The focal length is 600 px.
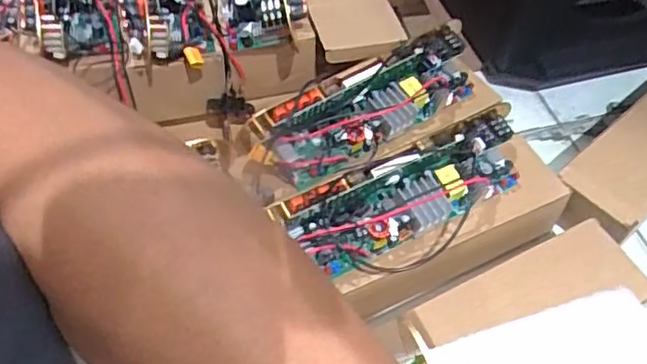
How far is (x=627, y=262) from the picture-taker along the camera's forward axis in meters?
0.551

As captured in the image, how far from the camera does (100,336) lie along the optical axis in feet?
0.459

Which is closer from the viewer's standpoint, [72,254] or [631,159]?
[72,254]

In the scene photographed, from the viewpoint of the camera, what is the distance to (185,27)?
59.0cm

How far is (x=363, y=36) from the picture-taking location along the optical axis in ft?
2.038

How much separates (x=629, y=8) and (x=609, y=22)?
32 millimetres

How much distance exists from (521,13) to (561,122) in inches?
5.77

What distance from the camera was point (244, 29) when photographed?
588mm

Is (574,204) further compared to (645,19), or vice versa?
(645,19)

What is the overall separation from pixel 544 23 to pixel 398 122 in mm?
266

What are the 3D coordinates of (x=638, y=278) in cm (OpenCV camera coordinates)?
(29.3, 8.9, 54.2)

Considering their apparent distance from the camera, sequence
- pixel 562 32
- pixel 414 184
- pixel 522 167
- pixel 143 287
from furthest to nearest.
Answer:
1. pixel 562 32
2. pixel 522 167
3. pixel 414 184
4. pixel 143 287

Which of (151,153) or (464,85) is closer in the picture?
(151,153)

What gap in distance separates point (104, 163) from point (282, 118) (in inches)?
17.30

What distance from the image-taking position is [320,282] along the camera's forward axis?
0.145 m

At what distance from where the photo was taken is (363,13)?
642 millimetres

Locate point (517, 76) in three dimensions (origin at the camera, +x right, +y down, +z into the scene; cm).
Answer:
(25.6, -13.8, 77.7)

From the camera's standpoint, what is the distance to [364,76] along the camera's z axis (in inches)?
24.09

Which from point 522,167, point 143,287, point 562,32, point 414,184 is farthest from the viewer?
point 562,32

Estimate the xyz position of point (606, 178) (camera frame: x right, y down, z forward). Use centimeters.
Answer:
(29.0, -0.4, 59.8)

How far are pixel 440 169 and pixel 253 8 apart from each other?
24.1 cm

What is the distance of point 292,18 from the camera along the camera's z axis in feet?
1.975

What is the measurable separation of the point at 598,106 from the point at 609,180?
0.712 ft
